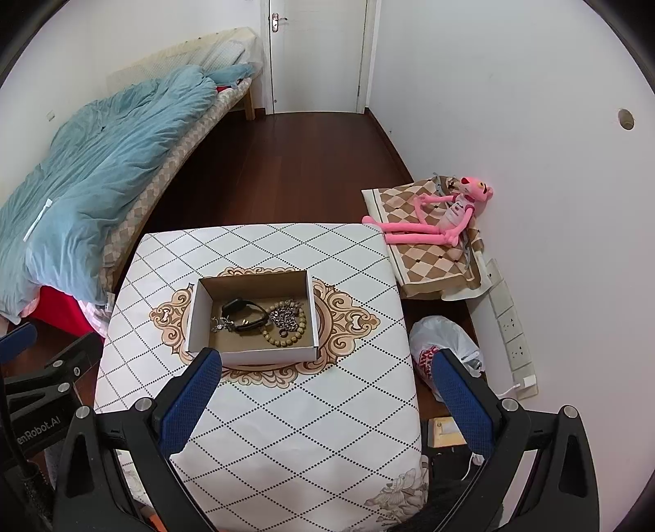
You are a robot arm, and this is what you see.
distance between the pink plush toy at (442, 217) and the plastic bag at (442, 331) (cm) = 38
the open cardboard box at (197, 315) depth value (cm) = 34
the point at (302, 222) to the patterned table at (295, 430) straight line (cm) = 99
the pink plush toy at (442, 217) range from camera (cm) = 79
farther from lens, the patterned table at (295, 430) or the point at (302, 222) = point at (302, 222)
